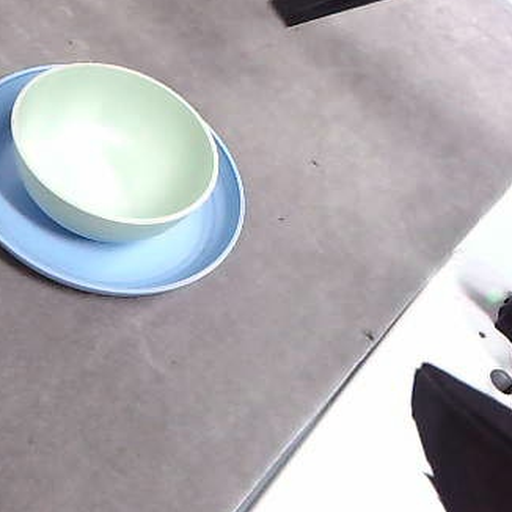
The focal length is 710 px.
The gripper's remaining advance to be level with the blue plate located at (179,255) is 13.0 inches.
The side offset from the fingertips to the blue plate works out to 0.7 inches right.
Aligning the TCP with the bowl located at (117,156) requires a shift to the left.
The camera sees the bowl at a depth of 20.5 inches.
